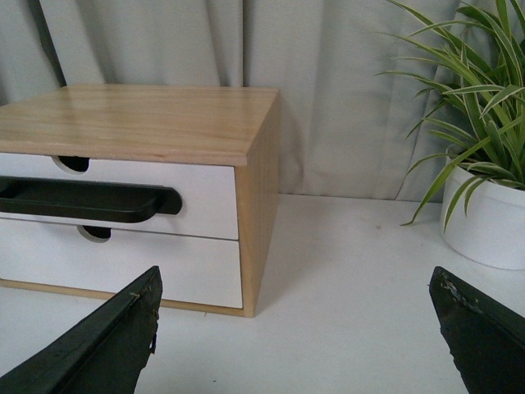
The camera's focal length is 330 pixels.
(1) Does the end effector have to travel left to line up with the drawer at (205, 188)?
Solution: Yes.
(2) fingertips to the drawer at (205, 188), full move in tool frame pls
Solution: 61 mm to the left, 69 mm down and 187 mm forward.
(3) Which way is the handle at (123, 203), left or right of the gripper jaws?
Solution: Left.
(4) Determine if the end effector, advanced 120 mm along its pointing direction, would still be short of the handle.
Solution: Yes.
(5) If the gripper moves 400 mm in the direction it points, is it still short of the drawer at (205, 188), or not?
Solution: No.
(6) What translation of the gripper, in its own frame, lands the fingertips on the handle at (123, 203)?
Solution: 135 mm to the left, 80 mm down and 178 mm forward.
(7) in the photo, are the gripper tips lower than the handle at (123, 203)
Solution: Yes.
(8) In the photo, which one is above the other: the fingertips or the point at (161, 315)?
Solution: The fingertips.
